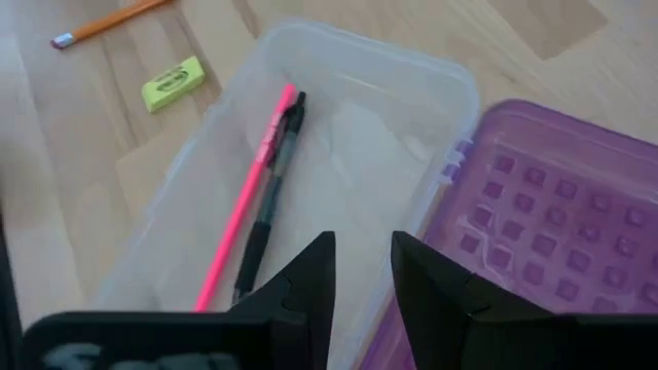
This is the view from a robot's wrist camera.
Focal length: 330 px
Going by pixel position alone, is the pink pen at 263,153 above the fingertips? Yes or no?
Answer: yes
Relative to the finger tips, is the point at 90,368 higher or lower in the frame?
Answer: lower
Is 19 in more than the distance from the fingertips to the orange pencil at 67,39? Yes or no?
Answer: yes
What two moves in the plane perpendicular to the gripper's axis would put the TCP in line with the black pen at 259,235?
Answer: left: 2.0 in, then down: 1.5 in
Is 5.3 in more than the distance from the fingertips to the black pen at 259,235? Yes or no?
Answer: yes
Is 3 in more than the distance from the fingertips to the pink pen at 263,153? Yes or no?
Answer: no
